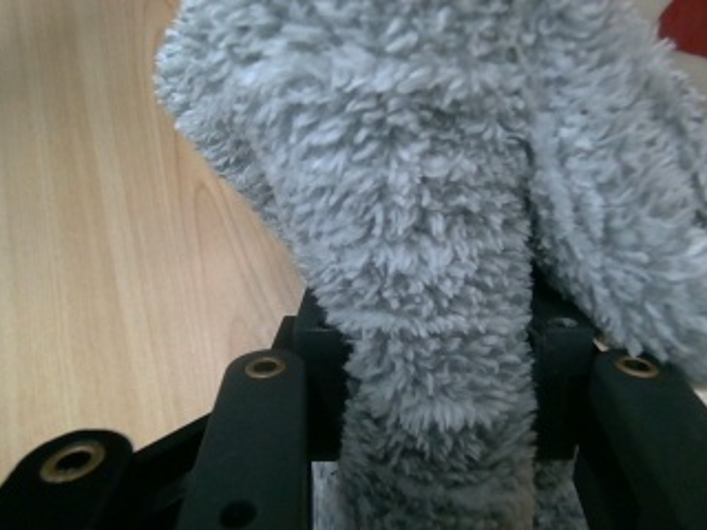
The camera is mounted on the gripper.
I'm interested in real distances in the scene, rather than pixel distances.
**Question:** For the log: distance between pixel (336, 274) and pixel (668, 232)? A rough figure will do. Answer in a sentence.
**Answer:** The real-world distance between pixel (336, 274) and pixel (668, 232) is approximately 5 cm.

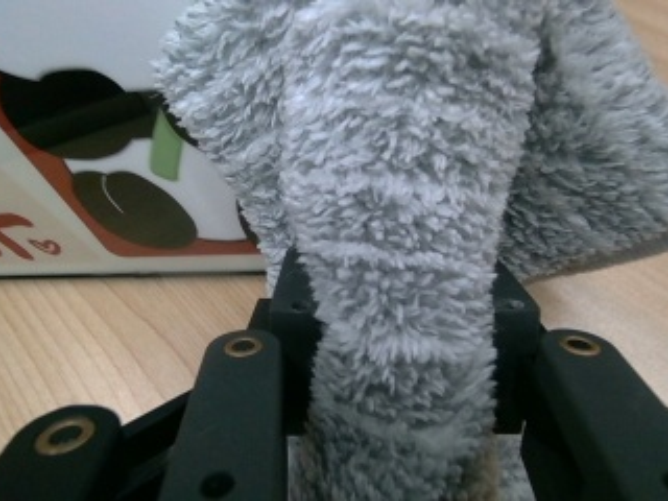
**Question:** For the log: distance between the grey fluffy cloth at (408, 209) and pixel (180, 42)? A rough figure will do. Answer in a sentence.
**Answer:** The real-world distance between the grey fluffy cloth at (408, 209) and pixel (180, 42) is approximately 5 cm.

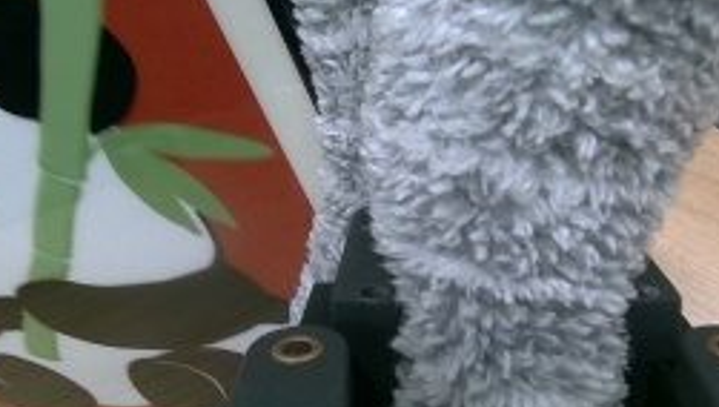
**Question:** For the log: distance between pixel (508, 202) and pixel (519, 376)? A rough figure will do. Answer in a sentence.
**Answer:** The real-world distance between pixel (508, 202) and pixel (519, 376) is approximately 2 cm.

